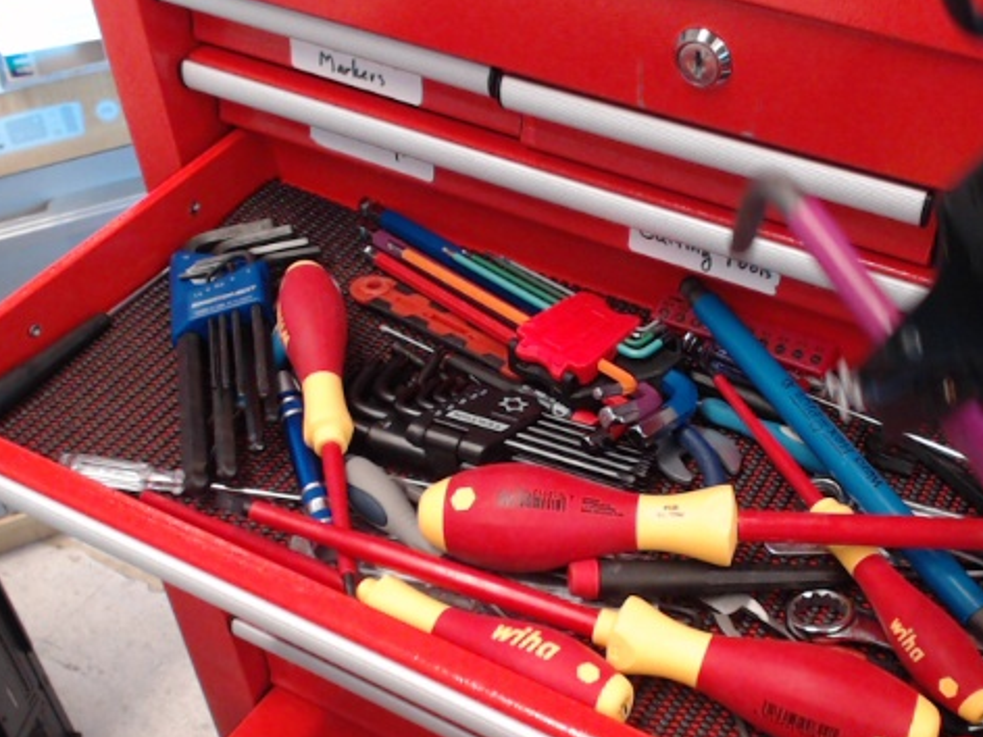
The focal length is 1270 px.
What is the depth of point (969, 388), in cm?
31.7
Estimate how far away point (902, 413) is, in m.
0.354
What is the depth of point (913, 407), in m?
0.349
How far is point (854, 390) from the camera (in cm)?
31.0
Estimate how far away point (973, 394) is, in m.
0.318
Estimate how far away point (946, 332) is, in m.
0.301
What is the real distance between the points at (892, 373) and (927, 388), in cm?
3.7
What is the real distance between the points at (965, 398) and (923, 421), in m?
0.018
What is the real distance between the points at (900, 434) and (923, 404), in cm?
1.8
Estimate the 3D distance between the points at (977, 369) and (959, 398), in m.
0.009
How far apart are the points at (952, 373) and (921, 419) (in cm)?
2.0
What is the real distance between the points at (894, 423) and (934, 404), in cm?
3.1
